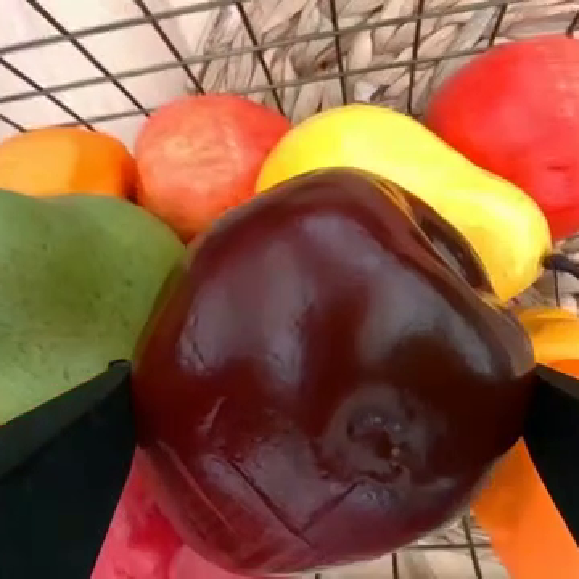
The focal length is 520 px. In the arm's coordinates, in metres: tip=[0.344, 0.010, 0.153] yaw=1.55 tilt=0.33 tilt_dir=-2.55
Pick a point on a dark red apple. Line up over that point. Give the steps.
Dark red apple: at (336, 370)
Spot straight below the gripper: (338, 379)
Error right in the picture ≈ 0.002 m
Error up in the picture ≈ 0.009 m
Picture right, in the arm's axes = (cos(yaw), sin(yaw)) = (cos(1.55), sin(1.55)) = (0.021, 1.000)
Picture up, in the arm's axes = (-sin(yaw), cos(yaw)) = (-1.000, 0.021)
Move = error right × picture right + error up × picture up = 0.002 × (0.021, 1.000) + 0.009 × (-1.000, 0.021) = (-0.009, 0.002) m
Target = tip + move = (0.344, 0.010) + (-0.009, 0.002) = (0.335, 0.012) m
Length of the move = √((-0.009)² + 0.002²) = 0.009 m
Lined up already (within 0.02 m)? 0.009 < 0.02, so yes
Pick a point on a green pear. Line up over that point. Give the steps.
Green pear: at (16, 282)
Spot straight below the gripper: (338, 379)
Error right in the picture ≈ -0.071 m
Error up in the picture ≈ 0.021 m
Picture right, in the arm's axes = (cos(yaw), sin(yaw)) = (cos(1.55), sin(1.55)) = (0.021, 1.000)
Picture up, in the arm's axes = (-sin(yaw), cos(yaw)) = (-1.000, 0.021)
Move = error right × picture right + error up × picture up = -0.071 × (0.021, 1.000) + 0.021 × (-1.000, 0.021) = (-0.022, -0.071) m
Target = tip + move = (0.344, 0.010) + (-0.022, -0.071) = (0.322, -0.061) m
Length of the move = √((-0.022)² + (-0.071)²) = 0.074 m
Lined up already (within 0.02 m)? 0.074 ≥ 0.02, so no
